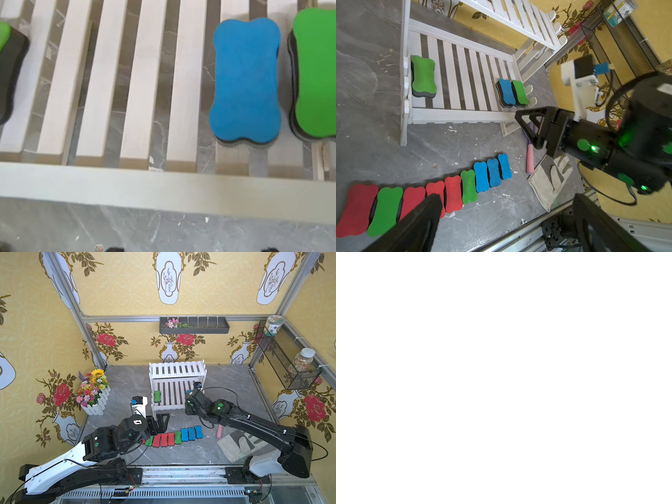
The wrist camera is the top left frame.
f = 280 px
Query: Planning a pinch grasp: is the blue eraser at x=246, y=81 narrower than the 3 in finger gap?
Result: Yes.
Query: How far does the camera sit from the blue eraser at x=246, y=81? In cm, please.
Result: Approx. 15.7 cm.
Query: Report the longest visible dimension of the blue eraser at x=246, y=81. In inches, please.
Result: Approx. 2.7 in.
